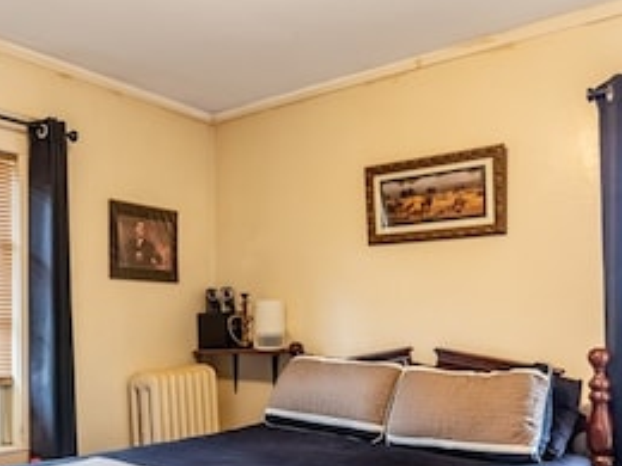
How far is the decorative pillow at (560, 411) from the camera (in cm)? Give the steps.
Opposite edges: (561, 372), (552, 460)
Physical span ≈ 35.9 cm
Span in pixels = √((561 - 552)² + (460 - 372)²) = 88 px
Focal length ≈ 670 px
Depth = focal length · physical span / span in pixels = 670 · 35.9 / 88 = 273.3 cm
